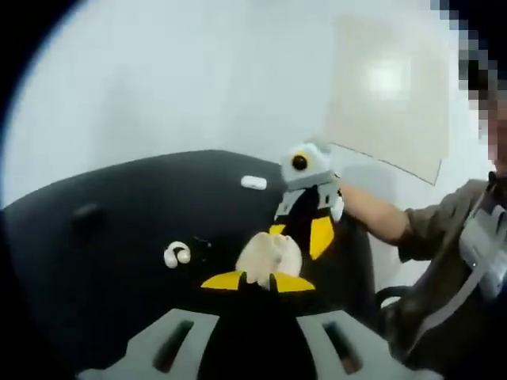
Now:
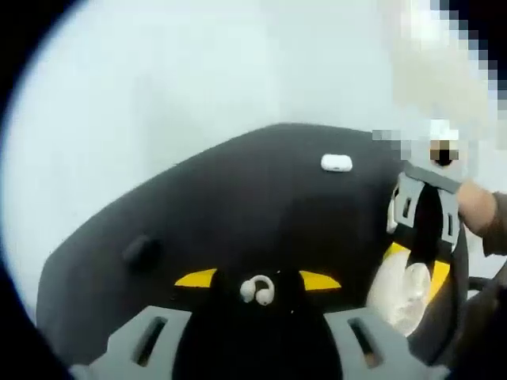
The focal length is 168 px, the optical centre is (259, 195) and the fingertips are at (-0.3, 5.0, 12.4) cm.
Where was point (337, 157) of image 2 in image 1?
[256, 179]
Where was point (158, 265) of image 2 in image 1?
[100, 230]
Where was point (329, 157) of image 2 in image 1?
[248, 177]
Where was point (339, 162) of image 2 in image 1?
[256, 182]
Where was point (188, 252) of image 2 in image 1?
[129, 223]
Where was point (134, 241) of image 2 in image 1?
[84, 205]
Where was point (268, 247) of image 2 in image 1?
[193, 227]
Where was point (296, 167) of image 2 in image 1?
[224, 179]
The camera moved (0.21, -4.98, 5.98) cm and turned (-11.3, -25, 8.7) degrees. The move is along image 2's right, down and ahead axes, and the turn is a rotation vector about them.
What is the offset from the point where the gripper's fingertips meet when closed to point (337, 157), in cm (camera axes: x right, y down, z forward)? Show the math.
Match in image 1: (256, 179)
Lens distortion: too large to triangulate
Estimated depth ≈ 27.6 cm
Right of the camera ≈ 14.3 cm
Down from the camera ≈ -6.8 cm
Offset = (right, down, depth) − fingertips = (14.3, -6.8, 27.6) − (-0.3, 5.0, 12.4) = (14.6, -11.8, 15.2) cm
Between the fingers? no
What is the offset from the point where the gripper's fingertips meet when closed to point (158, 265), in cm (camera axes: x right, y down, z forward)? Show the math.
Match in image 1: (100, 230)
Lens distortion: too large to triangulate
Estimated depth ≈ 15.9 cm
Right of the camera ≈ -11.8 cm
Down from the camera ≈ 8.3 cm
Offset = (right, down, depth) − fingertips = (-11.8, 8.3, 15.9) − (-0.3, 5.0, 12.4) = (-11.5, 3.3, 3.5) cm
Between the fingers? no
